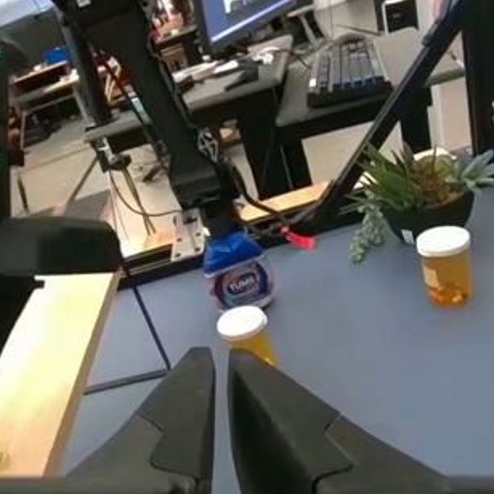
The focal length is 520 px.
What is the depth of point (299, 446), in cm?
6.5
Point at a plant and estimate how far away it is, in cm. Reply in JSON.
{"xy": [413, 180], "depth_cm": 56.5}
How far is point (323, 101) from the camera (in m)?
1.025
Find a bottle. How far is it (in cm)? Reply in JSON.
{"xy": [238, 271], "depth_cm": 58.2}
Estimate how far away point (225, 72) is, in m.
1.185
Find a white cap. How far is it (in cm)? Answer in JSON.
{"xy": [445, 241], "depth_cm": 48.4}
